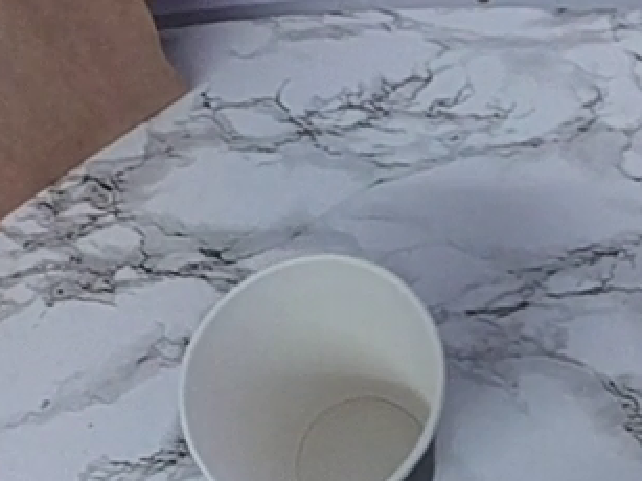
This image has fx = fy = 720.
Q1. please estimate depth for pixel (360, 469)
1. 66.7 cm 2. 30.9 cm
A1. 2

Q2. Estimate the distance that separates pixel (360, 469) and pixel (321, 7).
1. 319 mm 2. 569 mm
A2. 1

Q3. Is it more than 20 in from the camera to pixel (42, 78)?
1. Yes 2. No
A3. 2

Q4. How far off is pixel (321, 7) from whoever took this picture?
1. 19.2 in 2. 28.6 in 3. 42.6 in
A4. 1

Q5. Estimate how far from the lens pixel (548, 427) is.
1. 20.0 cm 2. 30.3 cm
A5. 2

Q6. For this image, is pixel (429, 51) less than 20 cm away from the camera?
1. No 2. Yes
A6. 1

